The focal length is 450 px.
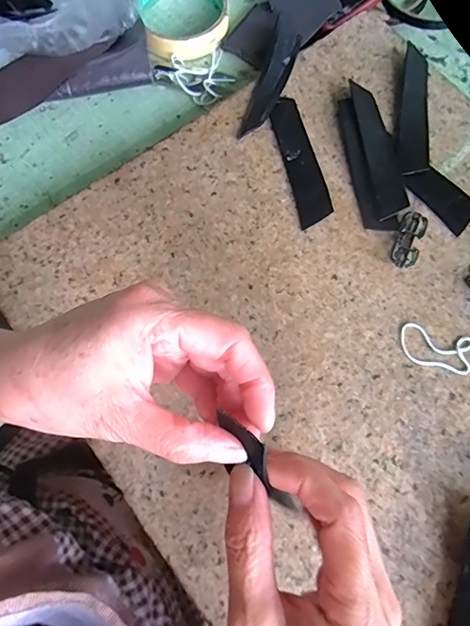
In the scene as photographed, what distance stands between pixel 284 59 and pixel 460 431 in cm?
32.0

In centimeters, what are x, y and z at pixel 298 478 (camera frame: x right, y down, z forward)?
(2.6, 6.7, 18.3)

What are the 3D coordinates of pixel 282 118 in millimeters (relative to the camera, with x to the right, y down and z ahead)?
(38, -156, 361)

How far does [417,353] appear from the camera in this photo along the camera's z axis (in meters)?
0.308

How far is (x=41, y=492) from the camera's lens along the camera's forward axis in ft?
1.268

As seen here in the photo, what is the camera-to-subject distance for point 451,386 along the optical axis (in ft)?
0.988

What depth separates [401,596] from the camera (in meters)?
0.265

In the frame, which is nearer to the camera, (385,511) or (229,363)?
(229,363)

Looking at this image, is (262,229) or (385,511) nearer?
(385,511)

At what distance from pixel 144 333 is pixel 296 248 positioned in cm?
18.4

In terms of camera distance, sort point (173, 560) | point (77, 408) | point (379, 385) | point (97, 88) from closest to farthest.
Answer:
point (77, 408)
point (173, 560)
point (379, 385)
point (97, 88)

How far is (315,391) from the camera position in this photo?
0.981 ft

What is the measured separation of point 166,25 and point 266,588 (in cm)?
46.1

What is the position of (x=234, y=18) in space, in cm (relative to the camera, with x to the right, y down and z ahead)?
(-0.1, -27.4, 42.0)

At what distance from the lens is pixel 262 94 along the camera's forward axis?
362 millimetres

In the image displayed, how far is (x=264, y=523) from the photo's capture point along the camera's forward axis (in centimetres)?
18.3

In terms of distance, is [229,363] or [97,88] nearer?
[229,363]

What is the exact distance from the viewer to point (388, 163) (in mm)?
345

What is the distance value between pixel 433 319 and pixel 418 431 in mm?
78

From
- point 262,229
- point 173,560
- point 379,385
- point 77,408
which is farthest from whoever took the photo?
point 262,229

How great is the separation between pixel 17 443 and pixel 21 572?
223 millimetres

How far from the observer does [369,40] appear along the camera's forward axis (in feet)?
1.282

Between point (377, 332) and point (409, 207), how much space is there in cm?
9.7
